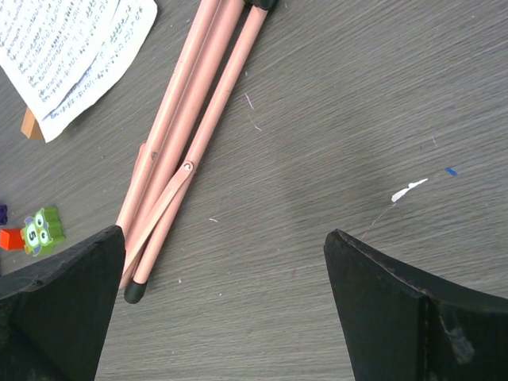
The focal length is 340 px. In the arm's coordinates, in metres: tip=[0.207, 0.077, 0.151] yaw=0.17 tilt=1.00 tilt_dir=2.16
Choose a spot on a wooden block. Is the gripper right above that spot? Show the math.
Wooden block: pixel (30, 128)
Going straight down, the gripper lands at: (323, 217)
Gap right in the picture ~ -0.378 m
Gap up in the picture ~ 0.103 m
Picture right, in the arm's axes = (cos(yaw), sin(yaw)) = (cos(0.17), sin(0.17)) = (0.986, 0.169)
Picture up, in the arm's axes = (-sin(yaw), cos(yaw)) = (-0.169, 0.986)
Move = gap right * picture right + gap up * picture up = -0.378 * (0.986, 0.169) + 0.103 * (-0.169, 0.986) = (-0.390, 0.038) m
Goal = tip + move = (0.207, 0.077) + (-0.390, 0.038) = (-0.183, 0.115) m
Distance to move = sqrt((-0.390)**2 + 0.038**2) = 0.392 m
Lined up (within 0.02 m)? 0.392 >= 0.02, so no
